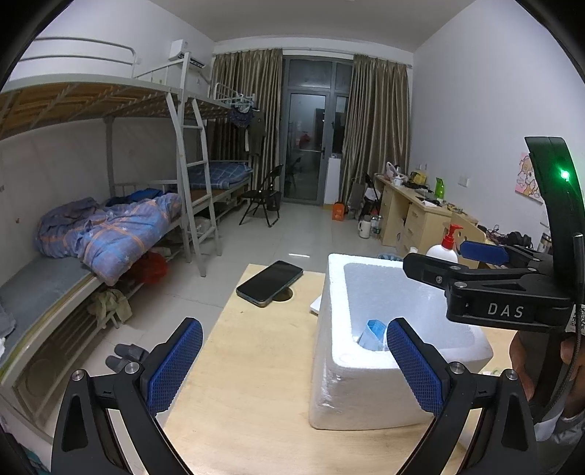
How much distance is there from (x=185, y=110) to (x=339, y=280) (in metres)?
2.443

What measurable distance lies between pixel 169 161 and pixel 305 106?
2.298 meters

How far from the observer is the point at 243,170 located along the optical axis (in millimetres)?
3273

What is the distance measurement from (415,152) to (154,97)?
3338 millimetres

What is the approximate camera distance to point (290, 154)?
365.1cm

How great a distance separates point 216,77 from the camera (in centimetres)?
303.0

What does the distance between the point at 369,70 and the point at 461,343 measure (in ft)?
13.009

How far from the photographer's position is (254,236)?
2.563 metres

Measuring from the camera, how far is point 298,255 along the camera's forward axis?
220.6 centimetres

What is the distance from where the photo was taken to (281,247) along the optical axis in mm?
2353

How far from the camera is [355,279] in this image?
0.292 m

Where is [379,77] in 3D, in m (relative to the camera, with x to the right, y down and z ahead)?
(1.381, -2.623, 2.771)

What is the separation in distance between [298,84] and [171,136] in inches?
85.89

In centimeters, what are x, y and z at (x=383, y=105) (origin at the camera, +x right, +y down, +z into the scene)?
(143.5, -214.5, 295.0)

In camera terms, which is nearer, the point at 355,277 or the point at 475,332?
the point at 475,332

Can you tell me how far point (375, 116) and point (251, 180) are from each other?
229.4 cm

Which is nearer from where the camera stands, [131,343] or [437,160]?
[131,343]

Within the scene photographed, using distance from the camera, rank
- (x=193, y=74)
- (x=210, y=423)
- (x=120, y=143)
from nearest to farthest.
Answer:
(x=210, y=423) → (x=120, y=143) → (x=193, y=74)

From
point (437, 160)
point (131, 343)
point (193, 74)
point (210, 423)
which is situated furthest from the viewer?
point (193, 74)

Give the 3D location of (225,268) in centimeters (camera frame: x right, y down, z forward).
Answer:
(-58.6, 26.6, 189.2)

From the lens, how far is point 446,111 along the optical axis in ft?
6.174

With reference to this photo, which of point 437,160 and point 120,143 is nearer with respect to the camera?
point 120,143

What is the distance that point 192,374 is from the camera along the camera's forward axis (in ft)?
0.874
